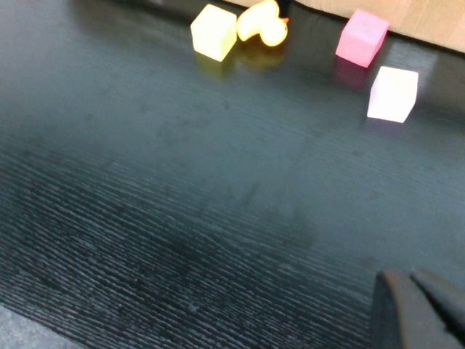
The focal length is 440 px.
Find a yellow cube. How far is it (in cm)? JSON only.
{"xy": [213, 29], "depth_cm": 47.5}
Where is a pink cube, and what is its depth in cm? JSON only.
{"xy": [364, 33], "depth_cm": 47.0}
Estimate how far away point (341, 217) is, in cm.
41.2
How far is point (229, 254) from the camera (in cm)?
39.5
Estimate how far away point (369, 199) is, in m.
0.421
